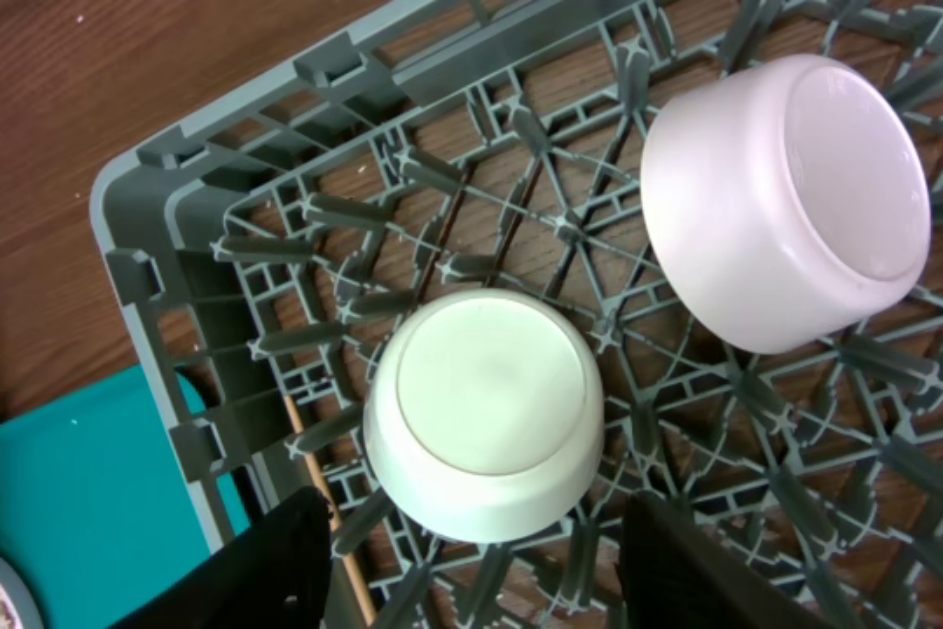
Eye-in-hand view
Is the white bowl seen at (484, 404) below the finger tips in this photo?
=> No
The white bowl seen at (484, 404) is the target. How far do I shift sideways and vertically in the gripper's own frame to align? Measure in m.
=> right by 0.004 / down by 0.062
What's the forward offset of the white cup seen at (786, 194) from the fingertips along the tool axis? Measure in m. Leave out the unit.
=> 0.110
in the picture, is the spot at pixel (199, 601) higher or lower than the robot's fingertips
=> Lower
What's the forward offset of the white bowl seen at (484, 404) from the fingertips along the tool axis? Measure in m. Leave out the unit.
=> 0.128
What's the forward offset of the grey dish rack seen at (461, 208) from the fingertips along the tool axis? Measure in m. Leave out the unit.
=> 0.258
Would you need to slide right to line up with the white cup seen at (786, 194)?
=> Yes
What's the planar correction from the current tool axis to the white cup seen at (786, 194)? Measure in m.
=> right by 0.100 / up by 0.030
